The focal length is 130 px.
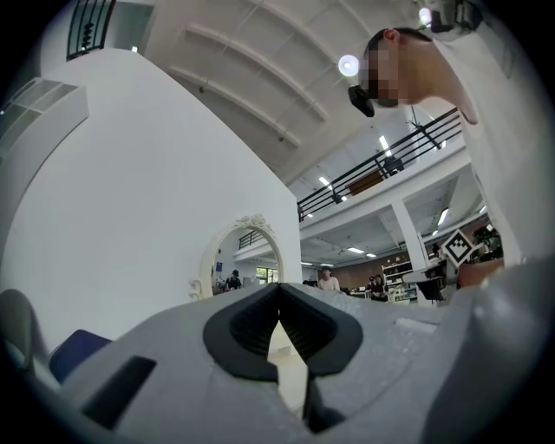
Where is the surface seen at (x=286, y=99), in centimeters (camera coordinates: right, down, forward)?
(31.0, -397.6, 341.8)

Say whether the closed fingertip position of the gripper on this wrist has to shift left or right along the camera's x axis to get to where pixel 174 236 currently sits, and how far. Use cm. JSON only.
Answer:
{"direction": "left", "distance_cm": 49.5}

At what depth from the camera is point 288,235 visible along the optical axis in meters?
1.069

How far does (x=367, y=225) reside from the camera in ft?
10.975

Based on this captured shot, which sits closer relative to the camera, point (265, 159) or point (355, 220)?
point (355, 220)

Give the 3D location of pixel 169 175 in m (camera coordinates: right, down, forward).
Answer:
(-0.594, -0.240, 0.581)

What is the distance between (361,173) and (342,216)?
4.185 ft

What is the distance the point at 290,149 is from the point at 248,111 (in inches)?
86.24

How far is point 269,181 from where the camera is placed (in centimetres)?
117.1

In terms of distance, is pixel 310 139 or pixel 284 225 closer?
pixel 284 225

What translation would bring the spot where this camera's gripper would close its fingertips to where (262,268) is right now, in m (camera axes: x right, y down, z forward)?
(-0.103, 0.261, 0.685)

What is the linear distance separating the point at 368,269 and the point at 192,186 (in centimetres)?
747.0

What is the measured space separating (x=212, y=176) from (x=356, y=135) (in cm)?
455.4

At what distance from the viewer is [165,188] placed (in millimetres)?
549

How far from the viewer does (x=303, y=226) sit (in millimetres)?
3629

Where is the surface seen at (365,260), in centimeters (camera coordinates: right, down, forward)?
(451.5, 213.4, 577.5)

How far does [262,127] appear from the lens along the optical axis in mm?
4170

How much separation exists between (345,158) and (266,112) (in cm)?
351.7

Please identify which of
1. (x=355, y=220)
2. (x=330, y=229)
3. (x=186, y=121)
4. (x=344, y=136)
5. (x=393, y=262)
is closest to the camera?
(x=186, y=121)

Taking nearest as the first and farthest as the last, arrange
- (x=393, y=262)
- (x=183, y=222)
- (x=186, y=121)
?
(x=183, y=222) < (x=186, y=121) < (x=393, y=262)

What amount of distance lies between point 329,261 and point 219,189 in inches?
271.36

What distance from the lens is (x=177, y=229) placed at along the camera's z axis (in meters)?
0.543

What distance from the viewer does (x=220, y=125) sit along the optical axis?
1003 millimetres

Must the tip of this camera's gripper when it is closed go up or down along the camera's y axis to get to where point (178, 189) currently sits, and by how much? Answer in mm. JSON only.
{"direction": "up", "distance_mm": 213}

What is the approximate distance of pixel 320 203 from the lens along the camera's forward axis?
364.0 cm

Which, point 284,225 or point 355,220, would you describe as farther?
point 355,220

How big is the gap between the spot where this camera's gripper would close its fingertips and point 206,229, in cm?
65.8
